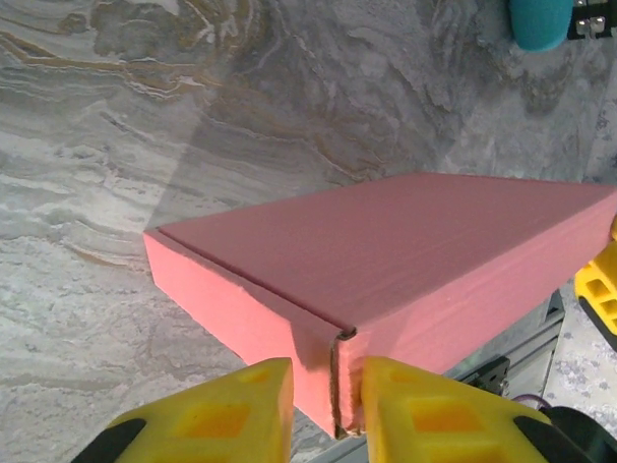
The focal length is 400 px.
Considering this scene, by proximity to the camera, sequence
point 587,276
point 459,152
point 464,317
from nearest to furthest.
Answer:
1. point 464,317
2. point 587,276
3. point 459,152

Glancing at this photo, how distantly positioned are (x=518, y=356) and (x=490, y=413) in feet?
1.914

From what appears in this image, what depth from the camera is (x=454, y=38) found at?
0.938 ft

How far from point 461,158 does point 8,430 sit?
1.100 ft

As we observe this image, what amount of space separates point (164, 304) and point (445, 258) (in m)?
0.138

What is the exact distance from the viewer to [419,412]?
0.228ft

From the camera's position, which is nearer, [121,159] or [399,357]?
[399,357]

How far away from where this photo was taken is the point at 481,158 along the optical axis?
352 millimetres

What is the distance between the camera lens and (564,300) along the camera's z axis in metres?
0.649

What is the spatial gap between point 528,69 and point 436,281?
35.1cm

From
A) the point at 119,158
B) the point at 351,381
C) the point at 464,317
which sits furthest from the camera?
the point at 119,158

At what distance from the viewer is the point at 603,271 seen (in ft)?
0.690

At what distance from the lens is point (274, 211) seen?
0.201 metres

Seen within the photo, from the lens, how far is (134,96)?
0.543 ft

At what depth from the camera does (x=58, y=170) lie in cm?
15.5

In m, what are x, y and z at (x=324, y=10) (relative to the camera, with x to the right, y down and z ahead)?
(0.009, -0.118, 0.211)

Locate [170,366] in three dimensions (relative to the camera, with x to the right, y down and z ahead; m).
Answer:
(-0.072, 0.070, 0.208)

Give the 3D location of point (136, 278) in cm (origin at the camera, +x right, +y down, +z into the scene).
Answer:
(-7.9, 2.2, 18.6)

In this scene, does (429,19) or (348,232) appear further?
(429,19)

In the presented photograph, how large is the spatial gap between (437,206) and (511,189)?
0.051 meters

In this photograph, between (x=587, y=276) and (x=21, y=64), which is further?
(x=587, y=276)

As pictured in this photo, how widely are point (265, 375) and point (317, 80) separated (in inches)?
7.09

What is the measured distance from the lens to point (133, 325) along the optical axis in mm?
190
